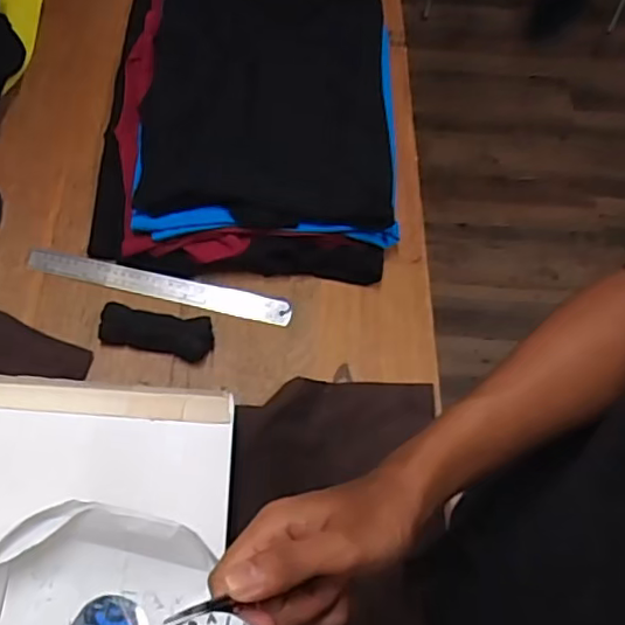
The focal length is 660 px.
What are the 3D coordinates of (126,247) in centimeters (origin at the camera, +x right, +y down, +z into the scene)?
(-22.1, -7.9, 76.4)

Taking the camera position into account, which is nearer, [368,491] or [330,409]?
[368,491]

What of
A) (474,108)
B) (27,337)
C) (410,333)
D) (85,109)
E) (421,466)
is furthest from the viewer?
(474,108)

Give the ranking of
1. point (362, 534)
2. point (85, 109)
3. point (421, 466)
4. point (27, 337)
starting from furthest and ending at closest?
point (85, 109) > point (27, 337) > point (421, 466) > point (362, 534)

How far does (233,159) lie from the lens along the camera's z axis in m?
0.86

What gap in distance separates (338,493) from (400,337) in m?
0.44

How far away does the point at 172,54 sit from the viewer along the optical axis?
93.1cm

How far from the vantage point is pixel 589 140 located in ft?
6.69

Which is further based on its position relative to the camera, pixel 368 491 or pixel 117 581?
pixel 117 581

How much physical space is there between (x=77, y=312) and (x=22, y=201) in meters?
0.18

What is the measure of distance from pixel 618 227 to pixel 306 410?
57.92 inches

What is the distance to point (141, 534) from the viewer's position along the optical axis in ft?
1.57

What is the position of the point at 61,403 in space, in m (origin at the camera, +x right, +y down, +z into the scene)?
(-0.214, 0.076, 0.549)

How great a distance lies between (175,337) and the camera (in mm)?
751

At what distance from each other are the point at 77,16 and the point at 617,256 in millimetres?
1492

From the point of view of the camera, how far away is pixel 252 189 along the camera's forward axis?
791 millimetres

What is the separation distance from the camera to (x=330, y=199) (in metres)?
0.81

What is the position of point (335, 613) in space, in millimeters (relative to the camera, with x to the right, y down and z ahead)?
(11, 166, 380)

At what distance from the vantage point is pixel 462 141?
195.5cm

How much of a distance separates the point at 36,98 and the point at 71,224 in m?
0.23

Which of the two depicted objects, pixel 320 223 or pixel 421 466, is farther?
pixel 320 223

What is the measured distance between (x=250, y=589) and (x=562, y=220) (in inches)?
68.73

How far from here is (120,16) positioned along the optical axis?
0.97m
